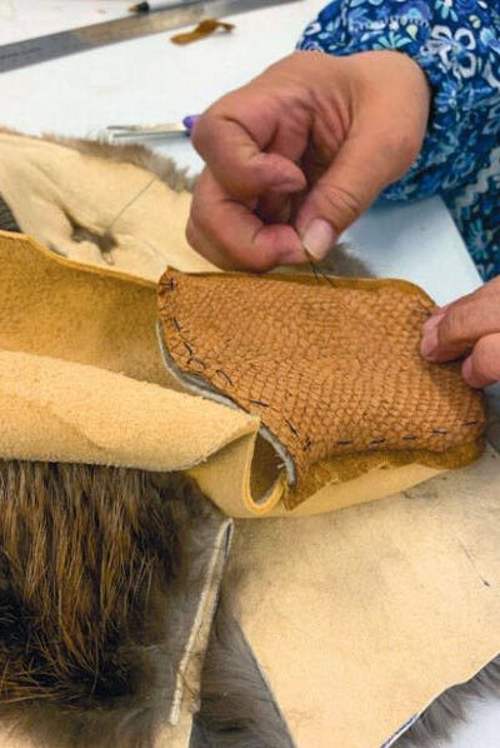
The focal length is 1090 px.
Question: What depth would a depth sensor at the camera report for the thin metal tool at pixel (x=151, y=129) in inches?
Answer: 23.7

